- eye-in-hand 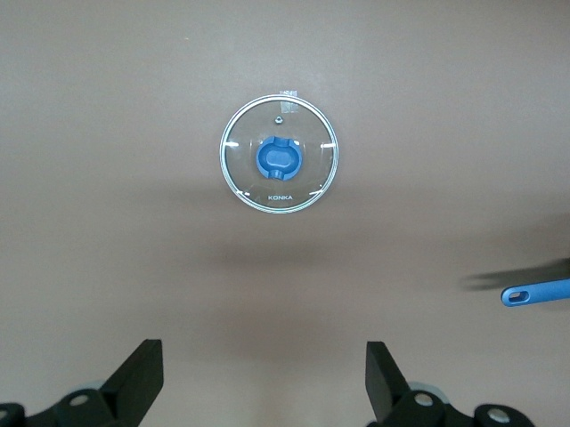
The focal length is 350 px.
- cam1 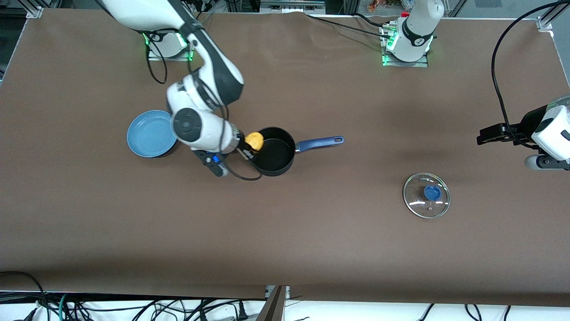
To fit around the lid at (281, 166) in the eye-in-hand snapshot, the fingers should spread 17 centimetres.
